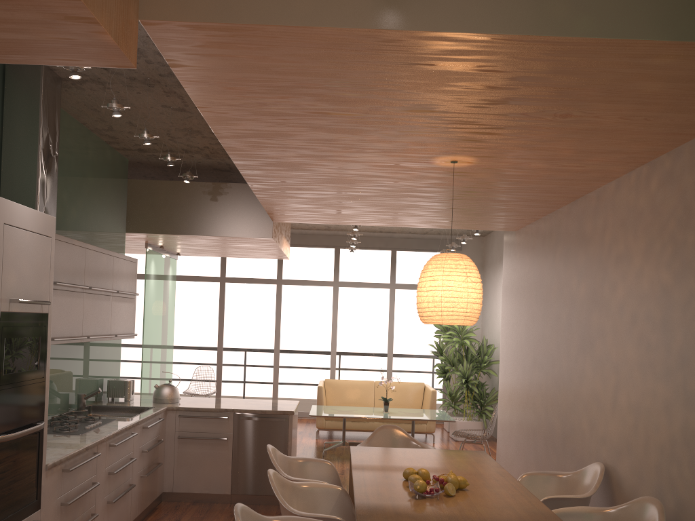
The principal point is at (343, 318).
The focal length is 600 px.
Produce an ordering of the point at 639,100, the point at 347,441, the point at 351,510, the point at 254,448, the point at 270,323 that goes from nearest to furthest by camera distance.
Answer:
the point at 639,100 < the point at 351,510 < the point at 254,448 < the point at 347,441 < the point at 270,323

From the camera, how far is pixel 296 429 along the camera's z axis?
20.4ft

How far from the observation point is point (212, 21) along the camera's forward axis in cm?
212

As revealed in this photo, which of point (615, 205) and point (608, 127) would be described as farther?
point (615, 205)

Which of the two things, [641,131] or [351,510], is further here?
[351,510]

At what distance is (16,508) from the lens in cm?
305

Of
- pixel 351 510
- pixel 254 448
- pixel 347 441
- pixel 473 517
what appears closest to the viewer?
pixel 473 517

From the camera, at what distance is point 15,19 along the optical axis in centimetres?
179

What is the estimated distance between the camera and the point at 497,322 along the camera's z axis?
31.8 ft

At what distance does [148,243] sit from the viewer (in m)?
7.20

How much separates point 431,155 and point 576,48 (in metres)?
1.48

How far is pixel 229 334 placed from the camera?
10.8 metres

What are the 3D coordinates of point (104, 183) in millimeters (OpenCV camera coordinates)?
(-2293, -1302, 5766)

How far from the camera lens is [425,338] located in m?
10.8

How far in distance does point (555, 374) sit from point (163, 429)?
3.55 meters

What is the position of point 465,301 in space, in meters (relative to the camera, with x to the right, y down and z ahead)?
(0.73, -0.10, 3.58)

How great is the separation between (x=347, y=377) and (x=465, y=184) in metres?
6.78

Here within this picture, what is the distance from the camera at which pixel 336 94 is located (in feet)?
9.00

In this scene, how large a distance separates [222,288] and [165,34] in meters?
8.70

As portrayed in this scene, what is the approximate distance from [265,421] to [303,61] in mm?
3851

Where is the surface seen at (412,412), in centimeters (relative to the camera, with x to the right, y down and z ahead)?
(94, 128, 814)

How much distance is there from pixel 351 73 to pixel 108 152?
4.10 metres

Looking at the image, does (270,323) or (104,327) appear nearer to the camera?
(104,327)
